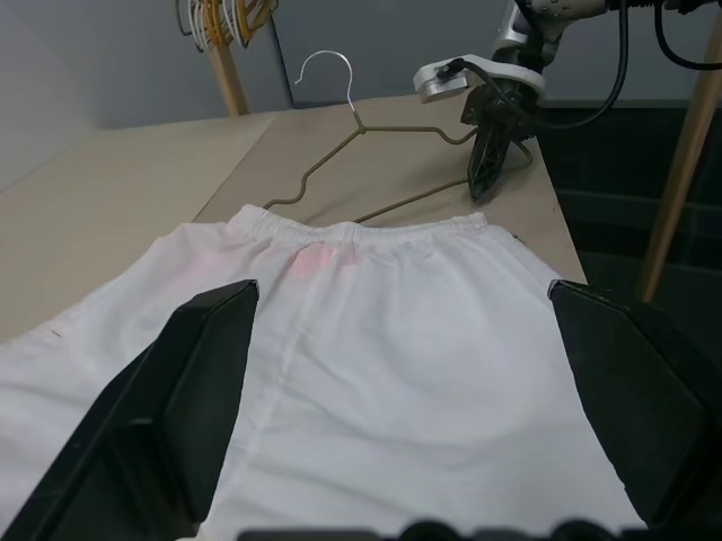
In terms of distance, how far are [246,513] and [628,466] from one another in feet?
0.684

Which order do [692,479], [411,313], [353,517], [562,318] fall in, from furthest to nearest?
[411,313], [353,517], [562,318], [692,479]

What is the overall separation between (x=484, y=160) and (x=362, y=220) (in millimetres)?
130

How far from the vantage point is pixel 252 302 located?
0.100 metres

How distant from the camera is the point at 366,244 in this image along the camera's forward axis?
0.390 m

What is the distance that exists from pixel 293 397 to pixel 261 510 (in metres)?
0.069

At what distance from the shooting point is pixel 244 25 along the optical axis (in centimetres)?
62.7

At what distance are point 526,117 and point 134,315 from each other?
15.25 inches

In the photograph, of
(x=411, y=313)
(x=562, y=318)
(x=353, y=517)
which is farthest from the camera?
(x=411, y=313)

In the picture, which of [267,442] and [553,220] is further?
[553,220]

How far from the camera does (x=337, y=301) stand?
1.122ft

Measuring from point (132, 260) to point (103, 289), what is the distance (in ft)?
0.208

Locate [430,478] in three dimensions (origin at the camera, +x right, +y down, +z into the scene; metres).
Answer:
(0.036, 0.107, 0.230)

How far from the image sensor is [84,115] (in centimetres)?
85.3

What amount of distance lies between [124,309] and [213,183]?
0.803 feet

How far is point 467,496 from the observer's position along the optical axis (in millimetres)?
220

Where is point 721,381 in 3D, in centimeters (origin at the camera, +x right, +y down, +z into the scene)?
(5.1, 1.6, 6.2)

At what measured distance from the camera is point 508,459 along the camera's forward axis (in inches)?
9.12

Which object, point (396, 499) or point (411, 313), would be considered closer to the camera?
point (396, 499)

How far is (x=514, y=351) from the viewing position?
28.1cm

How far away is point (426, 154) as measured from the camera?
20.97 inches

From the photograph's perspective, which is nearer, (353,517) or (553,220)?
(353,517)

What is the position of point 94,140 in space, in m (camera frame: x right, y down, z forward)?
(-0.511, -0.253, 0.844)
